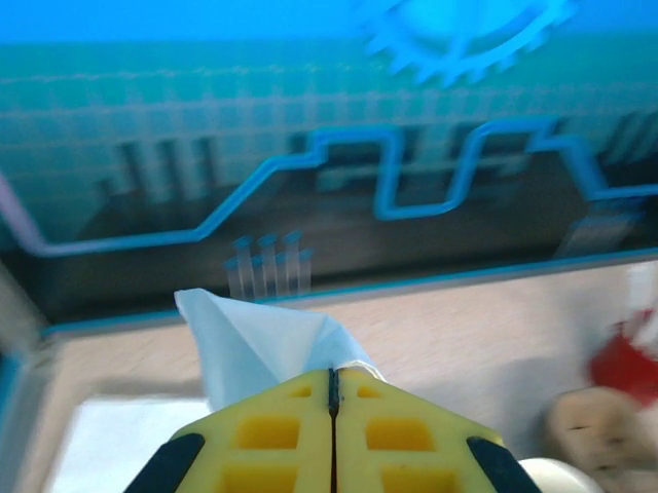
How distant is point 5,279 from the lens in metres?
0.541

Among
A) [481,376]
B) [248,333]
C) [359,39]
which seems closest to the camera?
[248,333]

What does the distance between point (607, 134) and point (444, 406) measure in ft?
1.517

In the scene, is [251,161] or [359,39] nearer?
[359,39]

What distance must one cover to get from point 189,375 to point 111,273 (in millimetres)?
186

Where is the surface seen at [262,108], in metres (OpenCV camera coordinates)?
(-0.075, -0.157, 0.455)

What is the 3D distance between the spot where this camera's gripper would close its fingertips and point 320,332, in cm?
2.8

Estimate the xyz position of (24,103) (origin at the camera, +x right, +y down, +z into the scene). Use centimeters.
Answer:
(-30.7, -14.4, 39.9)

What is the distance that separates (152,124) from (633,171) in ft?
2.385

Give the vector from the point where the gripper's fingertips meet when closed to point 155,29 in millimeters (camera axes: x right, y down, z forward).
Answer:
(-167, -241, 285)

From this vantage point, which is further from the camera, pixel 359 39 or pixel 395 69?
pixel 395 69

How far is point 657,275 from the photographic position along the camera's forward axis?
757 mm

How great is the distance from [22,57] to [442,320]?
24.69 inches

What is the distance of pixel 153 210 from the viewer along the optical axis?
517 mm

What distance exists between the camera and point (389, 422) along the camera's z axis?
69mm

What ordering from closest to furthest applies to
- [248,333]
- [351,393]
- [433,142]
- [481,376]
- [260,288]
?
[351,393] < [248,333] < [433,142] < [481,376] < [260,288]

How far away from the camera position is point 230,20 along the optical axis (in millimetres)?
386

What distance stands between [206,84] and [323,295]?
0.386 metres

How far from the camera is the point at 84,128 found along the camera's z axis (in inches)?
16.86

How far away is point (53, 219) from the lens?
0.497 meters

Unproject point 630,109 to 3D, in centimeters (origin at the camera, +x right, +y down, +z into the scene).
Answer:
(42.8, -19.4, 56.1)

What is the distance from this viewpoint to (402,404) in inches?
2.85

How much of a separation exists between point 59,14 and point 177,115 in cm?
12.9

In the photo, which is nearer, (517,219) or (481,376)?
(481,376)

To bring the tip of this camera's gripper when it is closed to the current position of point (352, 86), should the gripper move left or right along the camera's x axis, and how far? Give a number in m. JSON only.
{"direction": "right", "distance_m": 0.025}

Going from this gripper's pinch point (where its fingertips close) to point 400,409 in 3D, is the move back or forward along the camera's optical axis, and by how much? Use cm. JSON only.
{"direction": "back", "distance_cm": 2.3}

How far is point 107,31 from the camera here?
1.217ft
